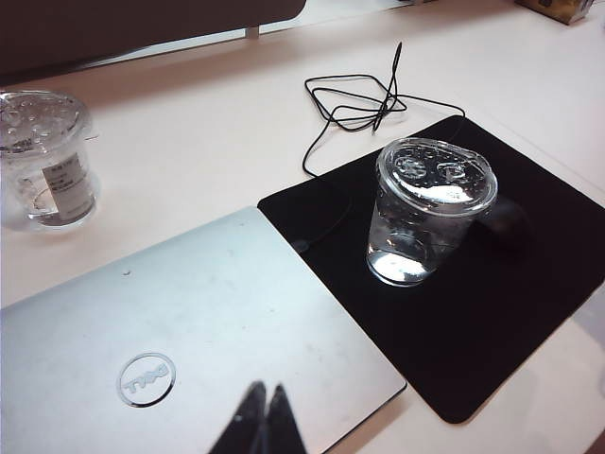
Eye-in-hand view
lateral gap from the fingertips to the cup at pixel (438, 184) (inches): 4.2 right
the cup at pixel (438, 184) forward distance from tips along the tool axis (inches): 9.7
fingertip-to-silver Dell laptop lateral offset (inches): 4.9 left
